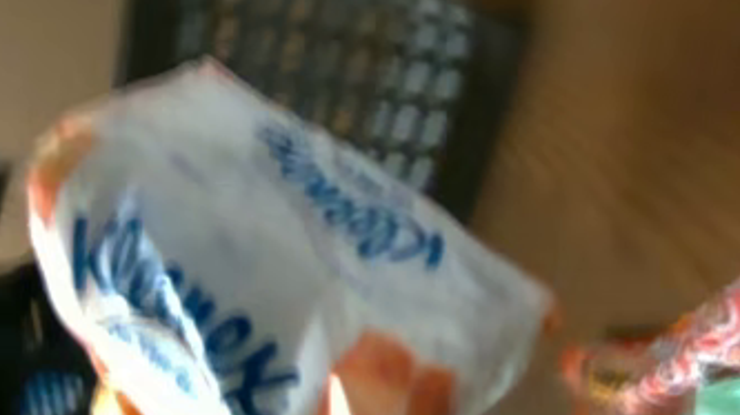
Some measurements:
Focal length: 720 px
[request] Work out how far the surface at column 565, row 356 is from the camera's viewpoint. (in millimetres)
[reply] The camera sees the surface at column 565, row 356 at a depth of 410 mm.
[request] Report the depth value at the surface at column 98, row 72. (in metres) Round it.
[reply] Looking through the camera, the surface at column 98, row 72 is about 0.86 m away.
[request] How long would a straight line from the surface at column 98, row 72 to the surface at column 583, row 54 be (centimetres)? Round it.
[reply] The direct distance between the surface at column 98, row 72 and the surface at column 583, row 54 works out to 62 cm.
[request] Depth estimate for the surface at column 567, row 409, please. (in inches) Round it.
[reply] Looking through the camera, the surface at column 567, row 409 is about 16 in away.
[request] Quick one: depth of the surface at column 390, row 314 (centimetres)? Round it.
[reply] From the lens, the surface at column 390, row 314 is about 7 cm away.
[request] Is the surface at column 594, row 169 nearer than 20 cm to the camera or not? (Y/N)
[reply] N
